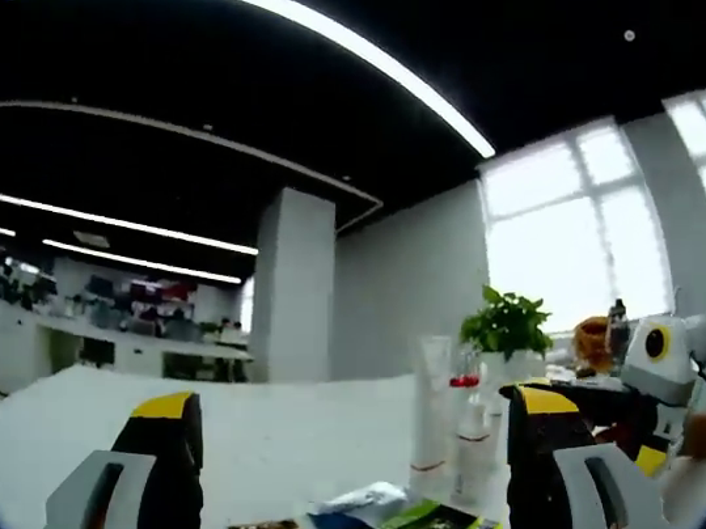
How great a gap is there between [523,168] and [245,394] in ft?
9.293

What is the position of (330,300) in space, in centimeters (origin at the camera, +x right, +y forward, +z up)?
(-25.2, 312.8, -40.9)

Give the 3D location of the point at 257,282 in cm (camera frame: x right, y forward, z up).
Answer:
(-111.2, 309.9, -20.5)

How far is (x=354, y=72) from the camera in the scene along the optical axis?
184.1 cm

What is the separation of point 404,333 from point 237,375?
1.923 metres

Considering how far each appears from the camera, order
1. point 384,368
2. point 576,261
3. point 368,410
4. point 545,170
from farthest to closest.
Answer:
point 384,368, point 545,170, point 576,261, point 368,410

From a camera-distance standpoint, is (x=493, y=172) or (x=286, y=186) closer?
(x=493, y=172)

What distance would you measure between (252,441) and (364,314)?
10.092ft

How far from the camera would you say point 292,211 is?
3.045 meters

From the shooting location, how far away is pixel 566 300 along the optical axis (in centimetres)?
175.0

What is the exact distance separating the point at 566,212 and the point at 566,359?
1.427 meters

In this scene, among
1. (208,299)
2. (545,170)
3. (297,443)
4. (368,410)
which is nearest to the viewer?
(297,443)

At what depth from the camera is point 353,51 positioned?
134.1 cm

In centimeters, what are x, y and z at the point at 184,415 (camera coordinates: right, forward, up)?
(-5.9, 7.3, -5.2)

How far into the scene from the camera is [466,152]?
266.4 centimetres

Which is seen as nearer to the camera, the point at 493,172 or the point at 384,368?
the point at 493,172

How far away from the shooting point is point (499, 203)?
238.9 cm

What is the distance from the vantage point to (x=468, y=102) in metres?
2.001

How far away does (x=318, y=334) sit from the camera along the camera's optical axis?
2934mm

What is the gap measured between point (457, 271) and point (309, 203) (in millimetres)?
1835

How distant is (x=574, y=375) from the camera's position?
743 millimetres

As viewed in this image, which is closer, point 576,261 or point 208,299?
point 576,261

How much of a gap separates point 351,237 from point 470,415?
12.389ft
